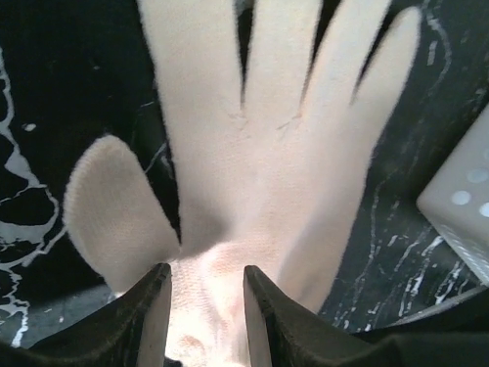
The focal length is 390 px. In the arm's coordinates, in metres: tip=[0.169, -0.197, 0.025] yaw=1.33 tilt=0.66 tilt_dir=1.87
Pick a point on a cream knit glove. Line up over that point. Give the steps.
Cream knit glove: pixel (273, 148)
Where the gripper would land: (189, 255)
Error right in the picture ~ 0.038 m
Error up in the picture ~ 0.040 m
Picture right, in the arm's axes = (cos(yaw), sin(yaw)) = (cos(1.33), sin(1.33)) = (0.238, 0.971)
Picture up, in the arm's axes = (-sin(yaw), cos(yaw)) = (-0.971, 0.238)
Move = error right * picture right + error up * picture up = 0.038 * (0.238, 0.971) + 0.040 * (-0.971, 0.238) = (-0.030, 0.046) m
Target = tip + move = (0.169, -0.197) + (-0.030, 0.046) = (0.139, -0.151) m
Length of the move = sqrt((-0.030)**2 + 0.046**2) = 0.055 m
Already lined up (within 0.02 m)? 0.055 >= 0.02, so no
